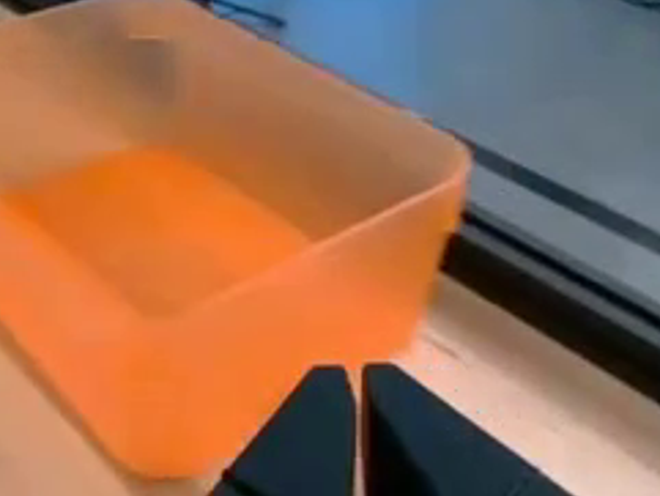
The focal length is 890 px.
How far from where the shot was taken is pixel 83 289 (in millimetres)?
217

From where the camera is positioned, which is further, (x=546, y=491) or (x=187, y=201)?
(x=187, y=201)

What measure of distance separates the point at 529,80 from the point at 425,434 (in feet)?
8.055

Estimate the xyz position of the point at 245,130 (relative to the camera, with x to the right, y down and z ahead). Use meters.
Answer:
(-0.034, -0.046, 0.348)

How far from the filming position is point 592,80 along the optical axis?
8.032 feet

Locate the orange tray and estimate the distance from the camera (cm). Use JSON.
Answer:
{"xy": [176, 253], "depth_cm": 33.3}

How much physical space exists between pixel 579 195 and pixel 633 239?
0.178 m

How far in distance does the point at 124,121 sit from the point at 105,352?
18.5cm

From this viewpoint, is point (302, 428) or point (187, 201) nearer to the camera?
point (302, 428)

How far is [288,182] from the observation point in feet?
1.111

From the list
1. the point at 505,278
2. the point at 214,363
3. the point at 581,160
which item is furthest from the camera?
the point at 581,160

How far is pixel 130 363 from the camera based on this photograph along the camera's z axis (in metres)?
0.212

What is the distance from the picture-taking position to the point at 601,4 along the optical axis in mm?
2918

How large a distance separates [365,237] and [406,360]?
0.069 m

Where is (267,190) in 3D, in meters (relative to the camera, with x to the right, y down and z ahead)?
(-0.025, -0.023, 0.349)

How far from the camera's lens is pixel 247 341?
22.8cm

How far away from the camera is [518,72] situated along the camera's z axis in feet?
8.141

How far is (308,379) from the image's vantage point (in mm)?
99
